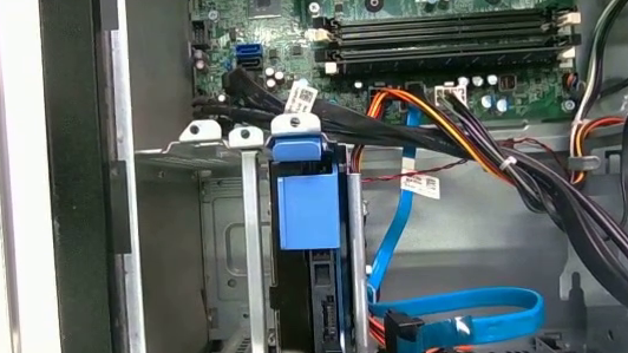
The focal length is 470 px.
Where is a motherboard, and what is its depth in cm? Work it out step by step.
Pixel: (351, 1)
Endpoints: (191, 14), (576, 14)
Size in the image = 576 − 191 = 385 px
Real size ≈ 24.0 cm
Depth = focal length × real size ÷ size in the image = 470 × 24.0 ÷ 385 = 29.3 cm
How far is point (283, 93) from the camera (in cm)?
30.3
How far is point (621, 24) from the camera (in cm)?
29.6
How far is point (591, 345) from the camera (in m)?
0.295
